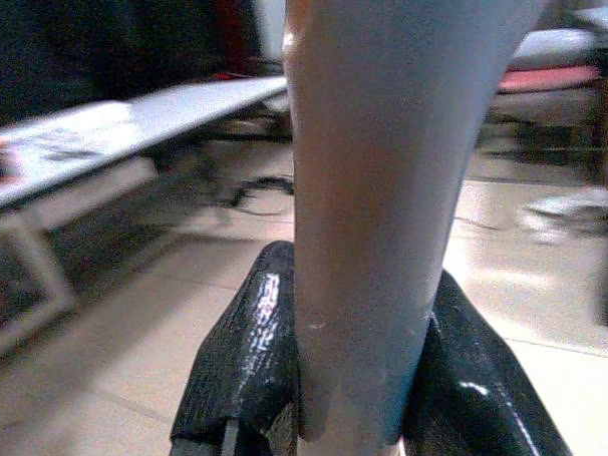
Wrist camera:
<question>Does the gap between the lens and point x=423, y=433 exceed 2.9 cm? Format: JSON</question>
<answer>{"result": true}</answer>
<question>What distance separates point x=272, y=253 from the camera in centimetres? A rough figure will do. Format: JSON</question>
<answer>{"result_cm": 7}</answer>
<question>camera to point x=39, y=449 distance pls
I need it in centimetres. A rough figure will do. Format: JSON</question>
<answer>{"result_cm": 88}</answer>
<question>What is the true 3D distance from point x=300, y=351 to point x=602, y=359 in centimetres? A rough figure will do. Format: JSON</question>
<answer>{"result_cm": 107}</answer>
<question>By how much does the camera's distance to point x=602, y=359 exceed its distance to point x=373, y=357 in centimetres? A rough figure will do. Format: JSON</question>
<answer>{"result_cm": 81}</answer>
